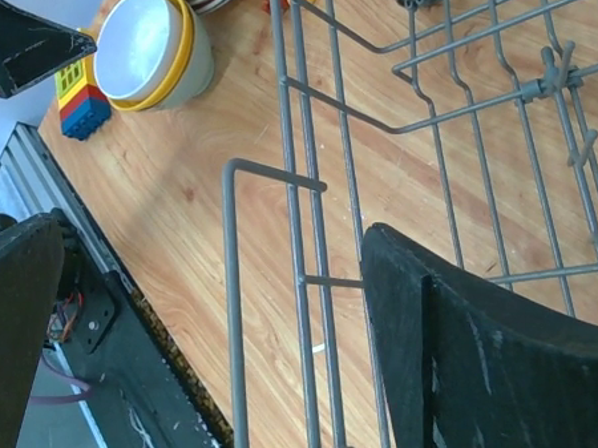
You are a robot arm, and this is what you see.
Dragging the white bowl at (137, 40) to the left in the image: toward the centre or away from the centre?
Answer:
away from the centre
Would a gripper entering from the left border of the photo reach the white bowl at (137, 40) sooner than one entering from the right border?
Answer:
yes
